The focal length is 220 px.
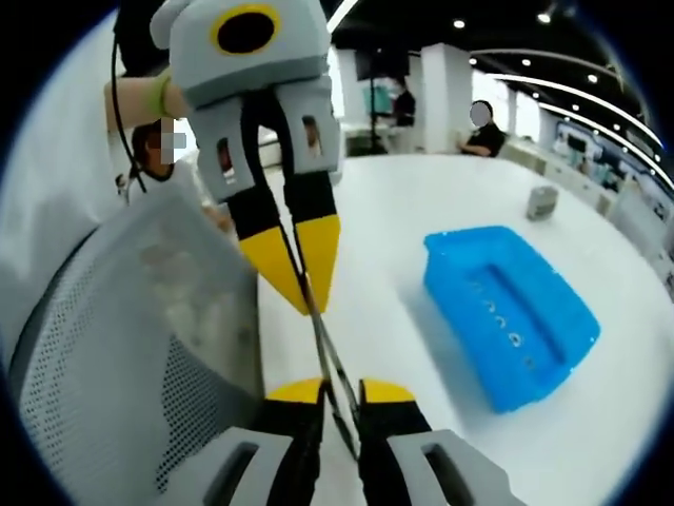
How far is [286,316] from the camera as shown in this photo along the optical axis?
205 mm

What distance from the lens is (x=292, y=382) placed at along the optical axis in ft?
0.504

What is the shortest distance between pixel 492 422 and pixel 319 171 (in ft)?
0.651

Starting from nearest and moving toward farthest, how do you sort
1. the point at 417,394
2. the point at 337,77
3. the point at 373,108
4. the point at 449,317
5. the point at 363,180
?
the point at 417,394
the point at 449,317
the point at 363,180
the point at 373,108
the point at 337,77

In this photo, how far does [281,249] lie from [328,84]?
9.3 centimetres

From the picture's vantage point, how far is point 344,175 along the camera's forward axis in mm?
532

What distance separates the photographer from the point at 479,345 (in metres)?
0.135

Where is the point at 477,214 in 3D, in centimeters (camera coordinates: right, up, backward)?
(24.7, 9.8, -33.8)

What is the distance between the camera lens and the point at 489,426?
0.104m

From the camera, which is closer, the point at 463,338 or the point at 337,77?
the point at 463,338

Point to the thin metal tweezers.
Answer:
(324, 353)

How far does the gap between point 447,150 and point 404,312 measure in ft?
12.580

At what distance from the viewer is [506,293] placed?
0.193 meters

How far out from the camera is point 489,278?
213 millimetres

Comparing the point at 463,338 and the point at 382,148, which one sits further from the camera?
the point at 382,148

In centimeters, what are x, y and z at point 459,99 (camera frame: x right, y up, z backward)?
(191.5, 271.5, -241.0)

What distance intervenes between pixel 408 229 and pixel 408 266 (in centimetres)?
8.4

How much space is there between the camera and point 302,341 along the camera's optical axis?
0.602ft
